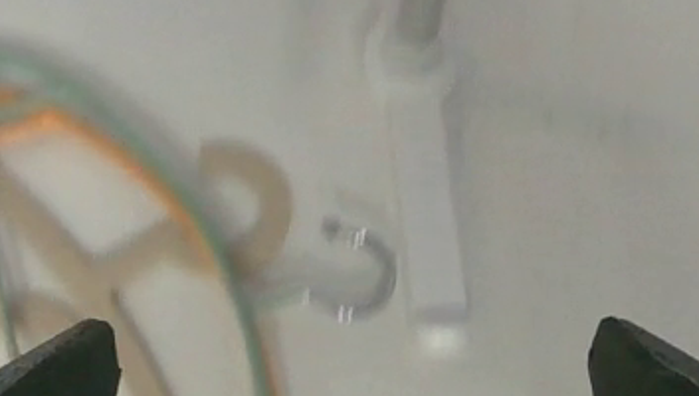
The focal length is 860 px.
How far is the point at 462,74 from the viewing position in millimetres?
538

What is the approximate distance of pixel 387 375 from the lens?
1.455ft

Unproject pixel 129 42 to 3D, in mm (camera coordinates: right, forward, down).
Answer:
(-135, 532, -95)

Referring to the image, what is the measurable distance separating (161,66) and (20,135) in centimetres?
9.2

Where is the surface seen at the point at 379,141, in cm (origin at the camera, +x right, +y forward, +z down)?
(1.8, 51.2, -3.3)

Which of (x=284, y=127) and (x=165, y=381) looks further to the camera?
(x=284, y=127)

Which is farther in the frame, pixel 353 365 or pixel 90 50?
pixel 90 50

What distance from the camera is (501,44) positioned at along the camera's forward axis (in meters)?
0.55

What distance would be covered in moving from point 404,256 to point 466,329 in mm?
54

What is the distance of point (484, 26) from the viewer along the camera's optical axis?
1.832ft

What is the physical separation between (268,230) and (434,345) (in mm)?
114

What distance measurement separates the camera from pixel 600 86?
0.54m

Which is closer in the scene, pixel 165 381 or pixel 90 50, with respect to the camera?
pixel 165 381

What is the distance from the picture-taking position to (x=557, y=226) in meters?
0.49

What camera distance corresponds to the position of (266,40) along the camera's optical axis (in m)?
0.54

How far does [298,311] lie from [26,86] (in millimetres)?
213

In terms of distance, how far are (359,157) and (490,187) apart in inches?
3.09

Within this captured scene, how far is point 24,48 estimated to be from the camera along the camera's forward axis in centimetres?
52.4

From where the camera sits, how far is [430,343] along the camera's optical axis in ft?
1.42

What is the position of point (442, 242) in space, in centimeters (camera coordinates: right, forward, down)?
(5.0, 46.1, 2.4)

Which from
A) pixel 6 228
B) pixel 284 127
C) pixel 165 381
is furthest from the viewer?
pixel 284 127

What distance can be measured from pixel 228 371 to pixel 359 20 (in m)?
0.24

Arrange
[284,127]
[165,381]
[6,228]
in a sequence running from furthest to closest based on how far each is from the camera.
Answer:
[284,127], [6,228], [165,381]
